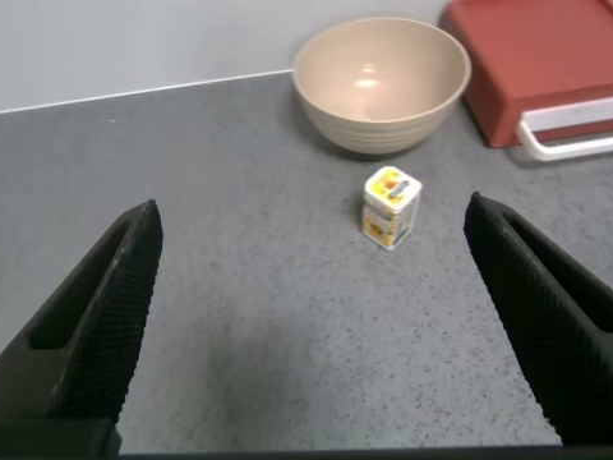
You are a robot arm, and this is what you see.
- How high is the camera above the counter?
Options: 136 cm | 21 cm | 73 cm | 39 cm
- 39 cm
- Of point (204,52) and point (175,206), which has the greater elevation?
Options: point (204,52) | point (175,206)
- point (204,52)
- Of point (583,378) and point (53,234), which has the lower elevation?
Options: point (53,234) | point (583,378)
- point (53,234)
